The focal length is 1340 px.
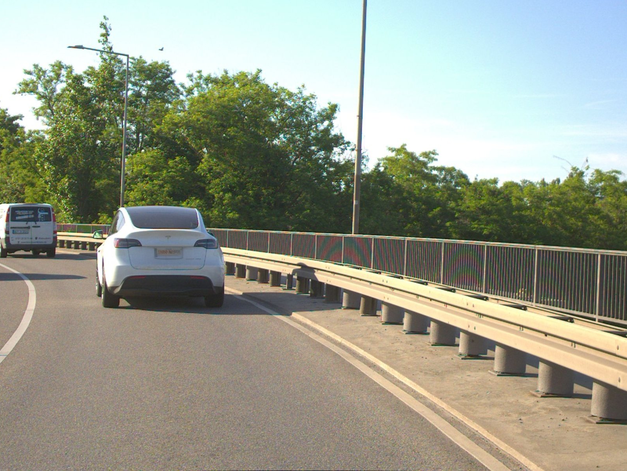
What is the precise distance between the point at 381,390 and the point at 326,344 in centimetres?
379

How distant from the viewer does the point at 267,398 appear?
11093 millimetres

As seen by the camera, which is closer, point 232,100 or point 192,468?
point 192,468

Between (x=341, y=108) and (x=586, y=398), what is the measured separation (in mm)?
52838

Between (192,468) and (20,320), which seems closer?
(192,468)

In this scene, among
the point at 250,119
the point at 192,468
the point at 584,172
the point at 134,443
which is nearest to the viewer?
the point at 192,468

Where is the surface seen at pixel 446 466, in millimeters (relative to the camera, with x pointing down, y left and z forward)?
(1363, -791, 7997)

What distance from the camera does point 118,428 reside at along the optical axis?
31.0 feet

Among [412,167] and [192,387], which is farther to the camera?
[412,167]

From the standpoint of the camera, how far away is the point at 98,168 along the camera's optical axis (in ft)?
220

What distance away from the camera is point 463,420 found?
9.83 metres

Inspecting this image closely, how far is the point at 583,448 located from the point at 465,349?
19.0 feet

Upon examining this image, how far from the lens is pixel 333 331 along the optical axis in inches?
664

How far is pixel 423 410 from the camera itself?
10319 millimetres

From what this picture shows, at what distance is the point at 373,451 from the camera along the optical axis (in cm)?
866

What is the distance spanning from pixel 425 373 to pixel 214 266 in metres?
8.46

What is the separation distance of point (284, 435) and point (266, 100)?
53.4m

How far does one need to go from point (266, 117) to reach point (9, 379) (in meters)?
49.0

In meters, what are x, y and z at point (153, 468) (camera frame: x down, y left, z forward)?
(1.39, 0.96, 8.07)

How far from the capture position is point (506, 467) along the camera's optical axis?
8.01 metres

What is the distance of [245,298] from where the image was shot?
22864 mm

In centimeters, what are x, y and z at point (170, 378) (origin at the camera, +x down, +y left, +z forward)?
(130, 131, 1223)

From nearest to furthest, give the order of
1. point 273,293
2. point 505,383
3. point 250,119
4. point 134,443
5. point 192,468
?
point 192,468 → point 134,443 → point 505,383 → point 273,293 → point 250,119
